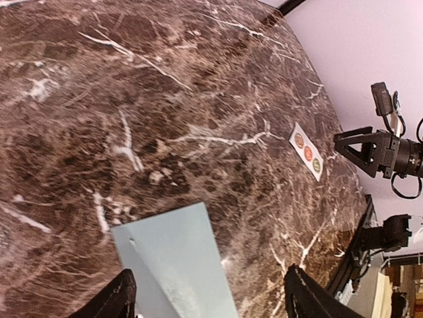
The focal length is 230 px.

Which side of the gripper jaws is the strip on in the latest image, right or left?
right

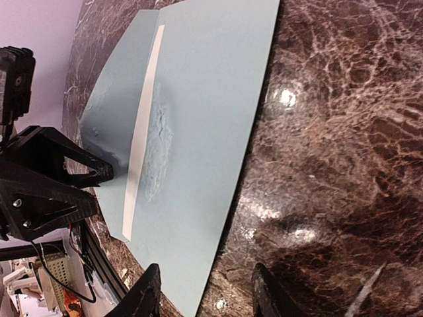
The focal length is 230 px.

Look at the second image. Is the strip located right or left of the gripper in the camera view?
left

